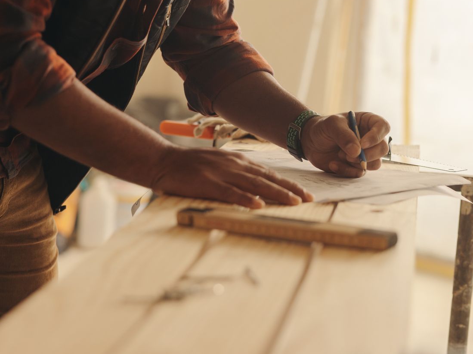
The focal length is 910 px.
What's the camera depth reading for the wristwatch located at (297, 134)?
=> 44.8 inches
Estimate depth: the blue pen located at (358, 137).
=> 42.5 inches
